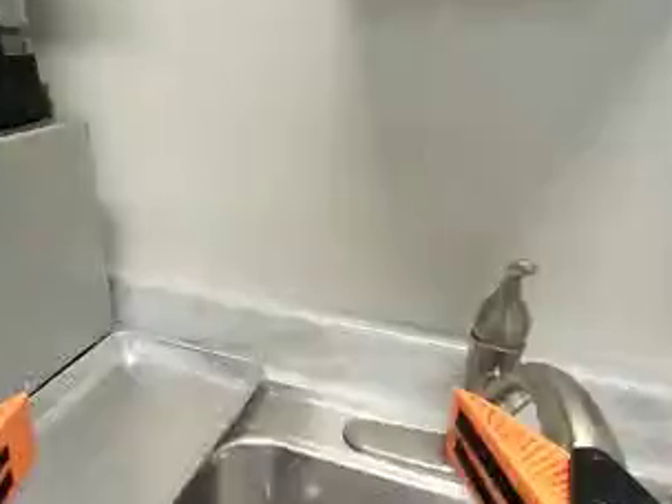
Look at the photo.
How far from the camera would you say pixel column 160, row 277 is? Tell me briefly.
Answer: The depth is 719 mm.
What's the camera depth reading for the shallow metal tray seen at column 144, row 438? Tell me briefly.
Answer: 549 mm or so.
From the camera, how far is pixel column 467, row 78? Tell me briefly.
Answer: About 555 mm.
